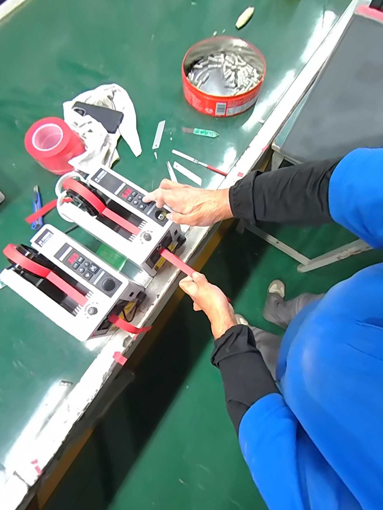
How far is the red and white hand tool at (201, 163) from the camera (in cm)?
63.7
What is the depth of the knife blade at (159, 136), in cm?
66.3
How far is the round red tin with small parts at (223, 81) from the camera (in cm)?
68.3
